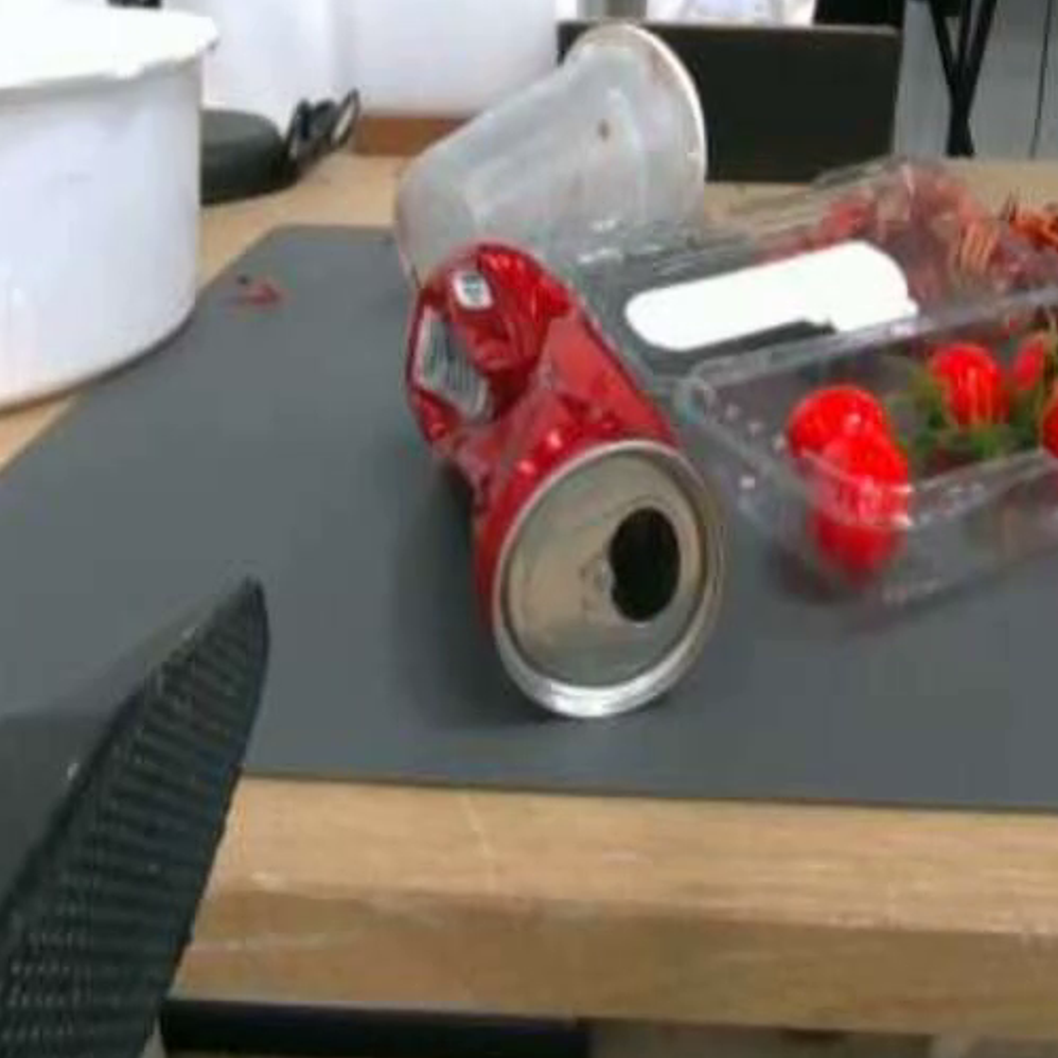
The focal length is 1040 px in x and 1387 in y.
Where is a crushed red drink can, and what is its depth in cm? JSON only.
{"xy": [598, 524], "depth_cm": 22.5}
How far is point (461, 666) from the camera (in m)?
0.254
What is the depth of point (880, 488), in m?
0.261
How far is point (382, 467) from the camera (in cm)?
34.4
